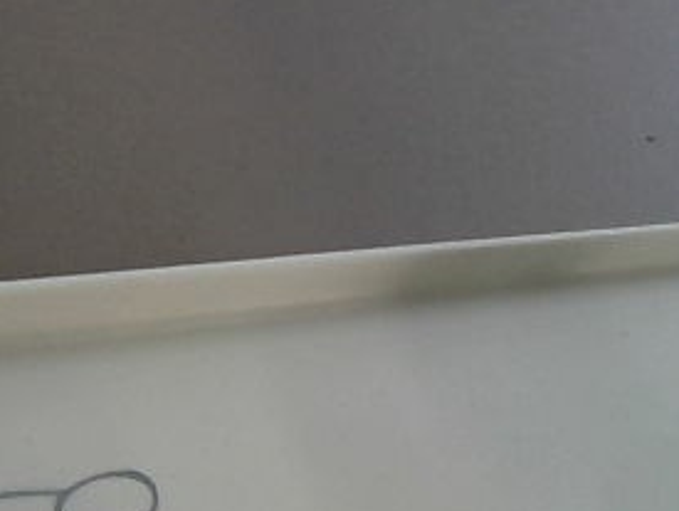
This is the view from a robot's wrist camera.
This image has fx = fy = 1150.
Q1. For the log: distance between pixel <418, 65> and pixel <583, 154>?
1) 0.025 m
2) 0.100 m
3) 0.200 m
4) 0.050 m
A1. 4

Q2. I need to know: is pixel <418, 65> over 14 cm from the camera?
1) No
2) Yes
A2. 2

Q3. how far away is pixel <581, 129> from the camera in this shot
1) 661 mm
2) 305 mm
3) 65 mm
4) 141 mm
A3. 2

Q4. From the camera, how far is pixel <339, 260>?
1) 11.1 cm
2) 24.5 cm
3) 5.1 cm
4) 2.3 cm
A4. 2

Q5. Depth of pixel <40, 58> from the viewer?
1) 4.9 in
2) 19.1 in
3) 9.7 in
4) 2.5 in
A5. 3

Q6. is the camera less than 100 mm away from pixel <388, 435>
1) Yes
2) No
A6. 2

